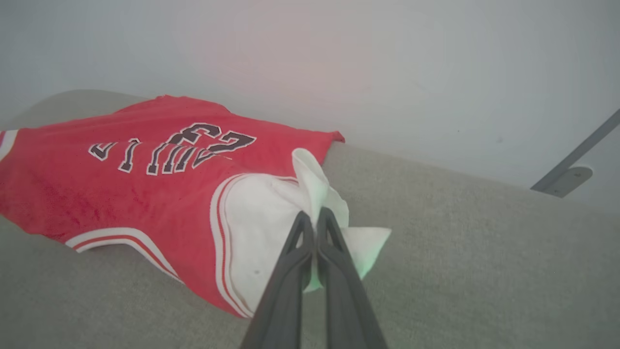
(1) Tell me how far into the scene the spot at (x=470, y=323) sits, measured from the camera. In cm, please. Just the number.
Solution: 18.7
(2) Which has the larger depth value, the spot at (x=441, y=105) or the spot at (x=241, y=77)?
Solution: spot at (x=241, y=77)
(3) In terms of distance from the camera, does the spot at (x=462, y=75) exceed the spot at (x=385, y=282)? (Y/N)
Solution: Y
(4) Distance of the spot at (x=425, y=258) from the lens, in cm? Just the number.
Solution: 21.9
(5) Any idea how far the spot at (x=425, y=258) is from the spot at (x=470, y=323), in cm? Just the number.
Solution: 5.8
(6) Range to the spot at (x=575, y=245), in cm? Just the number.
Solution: 22.8
